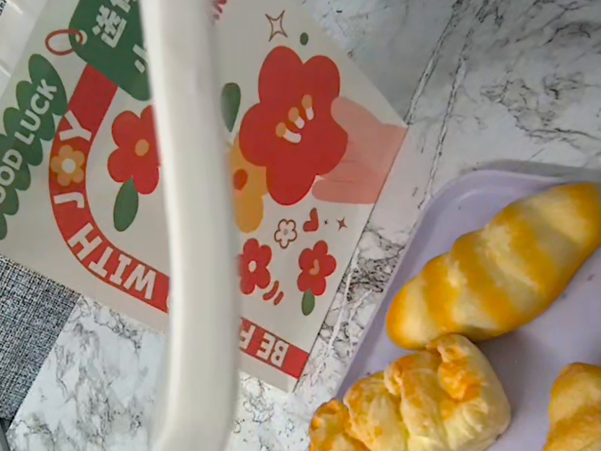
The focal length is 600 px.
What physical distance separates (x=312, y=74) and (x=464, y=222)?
132mm

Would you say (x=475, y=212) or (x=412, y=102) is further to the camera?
(x=412, y=102)

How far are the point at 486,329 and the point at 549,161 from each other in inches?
4.35

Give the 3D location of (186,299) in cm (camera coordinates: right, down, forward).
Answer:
(-1.4, 0.8, 7.0)

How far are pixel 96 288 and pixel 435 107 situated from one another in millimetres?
279

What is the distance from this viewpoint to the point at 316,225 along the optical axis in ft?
1.45

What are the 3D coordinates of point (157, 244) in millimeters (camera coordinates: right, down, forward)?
(-89, 11, 358)

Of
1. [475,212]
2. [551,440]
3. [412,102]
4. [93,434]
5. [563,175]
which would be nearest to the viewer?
[551,440]

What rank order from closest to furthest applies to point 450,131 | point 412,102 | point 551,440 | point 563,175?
point 551,440
point 563,175
point 450,131
point 412,102

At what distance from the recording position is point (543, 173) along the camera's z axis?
1.291 ft

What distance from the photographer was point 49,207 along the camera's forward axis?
310 millimetres

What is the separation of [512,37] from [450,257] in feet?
0.57

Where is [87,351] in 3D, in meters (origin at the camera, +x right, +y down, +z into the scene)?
(-0.254, 0.139, 0.667)

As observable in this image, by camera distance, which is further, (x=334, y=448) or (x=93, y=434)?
(x=93, y=434)

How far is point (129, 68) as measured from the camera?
32.6 cm

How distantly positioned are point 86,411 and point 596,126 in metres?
0.52

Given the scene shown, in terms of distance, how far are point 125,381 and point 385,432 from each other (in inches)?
14.05

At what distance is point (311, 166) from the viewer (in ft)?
1.40

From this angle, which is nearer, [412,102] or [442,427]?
[442,427]

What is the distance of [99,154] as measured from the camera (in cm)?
32.3

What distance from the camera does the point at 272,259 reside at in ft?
1.37

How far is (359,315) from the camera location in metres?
0.44

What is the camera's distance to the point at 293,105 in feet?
1.34
